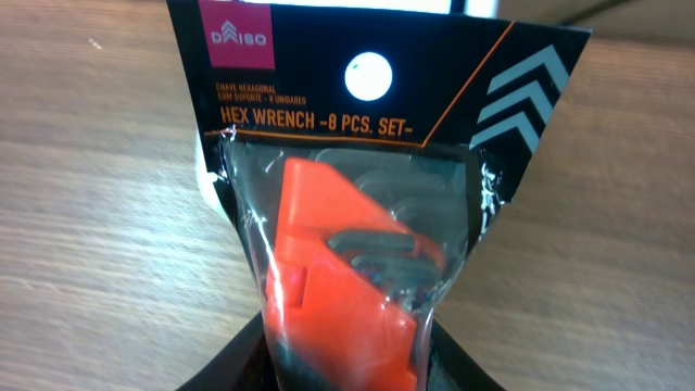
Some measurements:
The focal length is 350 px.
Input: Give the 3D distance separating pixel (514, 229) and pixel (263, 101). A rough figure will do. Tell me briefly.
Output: The straight-line distance between pixel (514, 229) and pixel (263, 101) is 138 mm.
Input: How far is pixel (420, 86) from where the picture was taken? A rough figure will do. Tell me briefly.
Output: Relative to the camera, pixel (420, 86) sits at a depth of 74 mm.
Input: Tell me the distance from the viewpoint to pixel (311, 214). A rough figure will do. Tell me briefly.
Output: The estimated depth of pixel (311, 214) from the camera is 75 mm.
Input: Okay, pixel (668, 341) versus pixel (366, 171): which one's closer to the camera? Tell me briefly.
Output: Pixel (668, 341) and pixel (366, 171) differ in depth, and the closer of them is pixel (366, 171).
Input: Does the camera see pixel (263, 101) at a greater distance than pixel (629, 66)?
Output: No.
